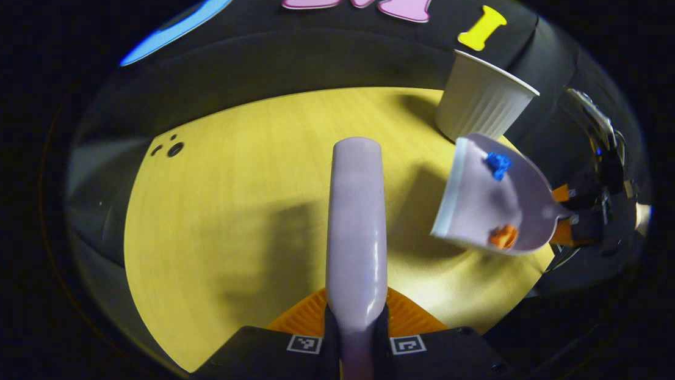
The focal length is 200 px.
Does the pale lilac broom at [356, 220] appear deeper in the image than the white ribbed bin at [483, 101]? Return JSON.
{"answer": false}

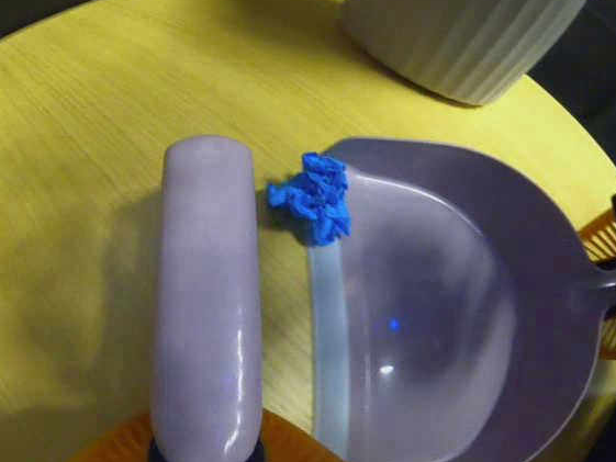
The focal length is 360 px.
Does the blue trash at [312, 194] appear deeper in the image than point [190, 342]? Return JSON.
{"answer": true}

